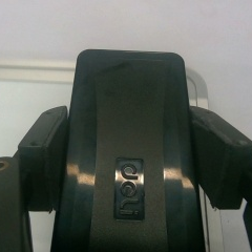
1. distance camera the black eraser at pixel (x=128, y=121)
0.083 meters
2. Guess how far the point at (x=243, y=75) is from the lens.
0.169 meters
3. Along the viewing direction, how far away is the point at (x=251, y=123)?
0.152 meters
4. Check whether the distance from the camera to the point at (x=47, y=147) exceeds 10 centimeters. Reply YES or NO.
NO
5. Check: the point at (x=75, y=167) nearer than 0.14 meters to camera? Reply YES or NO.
YES
